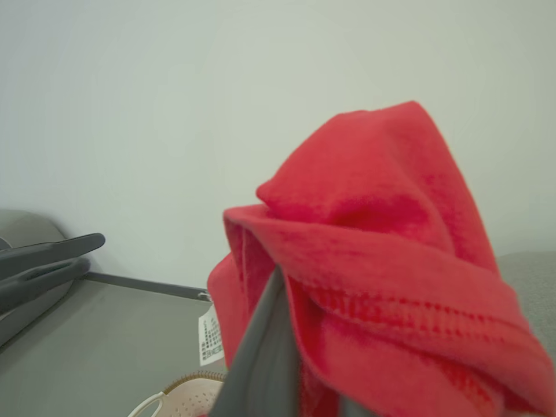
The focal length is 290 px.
Q: Please report the distance between the lens and the surface at (499, 61).
A: 35.3 cm.
Q: Does the camera see the surface at (200, 215) at a greater distance than the surface at (201, 57)?
A: Yes.
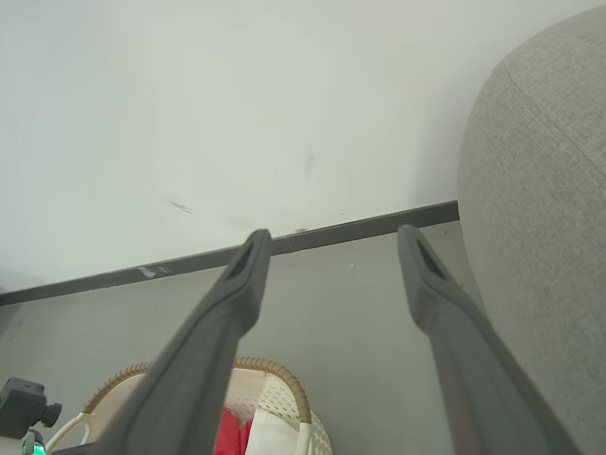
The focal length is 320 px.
Q: Please report the distance between the lens and the surface at (509, 138).
A: 21.1 cm.
Q: Does the camera see the surface at (158, 332) at a greater distance than the surface at (224, 351)?
A: Yes.
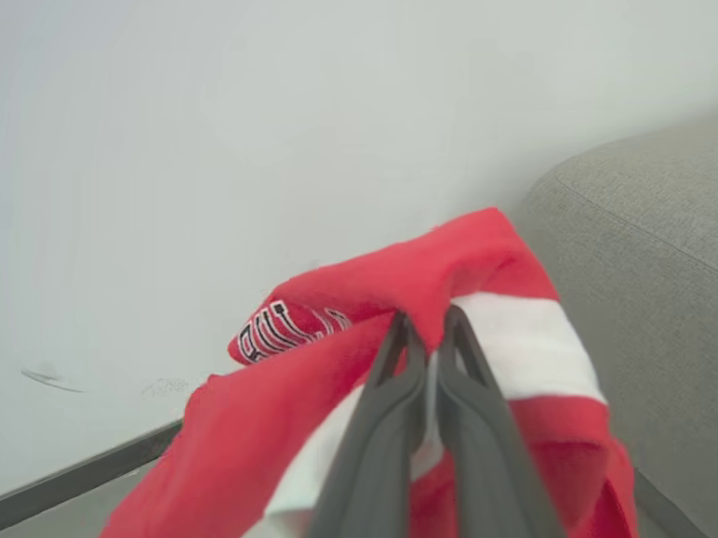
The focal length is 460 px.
Q: Please report the distance between the lens and the surface at (517, 71).
A: 50.0 cm.
Q: Does the camera see the surface at (647, 360) at a greater distance than the surface at (48, 451)?
A: No.
